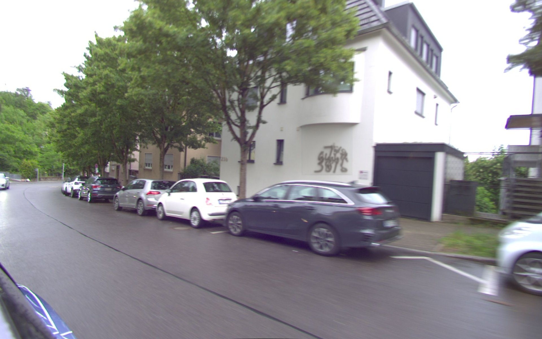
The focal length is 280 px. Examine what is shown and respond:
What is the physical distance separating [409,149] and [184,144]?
13.2 metres

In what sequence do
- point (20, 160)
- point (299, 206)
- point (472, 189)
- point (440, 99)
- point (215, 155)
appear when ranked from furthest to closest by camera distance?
point (20, 160) → point (215, 155) → point (440, 99) → point (472, 189) → point (299, 206)

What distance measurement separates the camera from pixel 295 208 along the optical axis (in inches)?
235

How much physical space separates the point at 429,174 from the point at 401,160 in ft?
3.47

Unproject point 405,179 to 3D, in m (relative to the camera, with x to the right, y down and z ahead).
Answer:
(5.16, 0.38, 10.48)

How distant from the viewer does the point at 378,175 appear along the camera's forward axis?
1114 centimetres

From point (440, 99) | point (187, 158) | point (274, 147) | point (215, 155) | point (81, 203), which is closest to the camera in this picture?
point (274, 147)

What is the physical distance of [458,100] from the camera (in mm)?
19942

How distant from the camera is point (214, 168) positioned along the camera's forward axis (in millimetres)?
21727

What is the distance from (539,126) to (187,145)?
1858cm

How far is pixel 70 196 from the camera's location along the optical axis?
799 inches

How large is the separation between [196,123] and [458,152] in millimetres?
11622

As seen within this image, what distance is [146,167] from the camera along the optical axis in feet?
92.4

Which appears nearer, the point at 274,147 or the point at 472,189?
the point at 472,189

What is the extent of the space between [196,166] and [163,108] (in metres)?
9.60

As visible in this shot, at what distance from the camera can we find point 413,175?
10.3 metres

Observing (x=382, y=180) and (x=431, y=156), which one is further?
(x=382, y=180)

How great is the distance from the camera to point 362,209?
5156 millimetres

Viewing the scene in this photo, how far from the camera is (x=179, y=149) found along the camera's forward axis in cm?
1899

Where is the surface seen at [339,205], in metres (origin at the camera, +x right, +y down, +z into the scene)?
(1.39, 0.69, 5.42)

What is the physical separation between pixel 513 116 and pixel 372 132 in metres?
5.76

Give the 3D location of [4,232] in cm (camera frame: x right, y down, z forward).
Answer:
(-694, 163, 744)

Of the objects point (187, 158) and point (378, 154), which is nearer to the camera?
point (378, 154)
